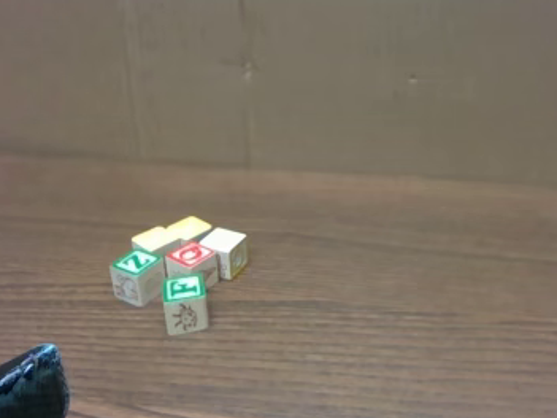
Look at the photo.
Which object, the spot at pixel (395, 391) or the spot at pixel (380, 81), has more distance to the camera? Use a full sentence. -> For the spot at pixel (395, 391) versus the spot at pixel (380, 81), the deeper object is the spot at pixel (380, 81).
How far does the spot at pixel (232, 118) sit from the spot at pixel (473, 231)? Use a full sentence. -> Going straight from the spot at pixel (473, 231) to the spot at pixel (232, 118) covers 31.1 centimeters.
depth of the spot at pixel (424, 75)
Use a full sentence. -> The spot at pixel (424, 75) lies at roughly 55.8 centimeters from the camera.
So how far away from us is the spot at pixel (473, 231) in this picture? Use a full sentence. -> The spot at pixel (473, 231) is at a depth of 49.5 centimeters.
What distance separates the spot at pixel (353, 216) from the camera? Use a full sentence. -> The spot at pixel (353, 216) is at a depth of 52.9 centimeters.
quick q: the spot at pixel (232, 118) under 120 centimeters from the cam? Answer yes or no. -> yes
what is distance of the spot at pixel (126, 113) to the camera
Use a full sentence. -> The spot at pixel (126, 113) has a depth from the camera of 66.0 centimeters.
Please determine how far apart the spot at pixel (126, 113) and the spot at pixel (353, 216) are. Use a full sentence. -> The vector from the spot at pixel (126, 113) to the spot at pixel (353, 216) has a length of 32.6 centimeters.
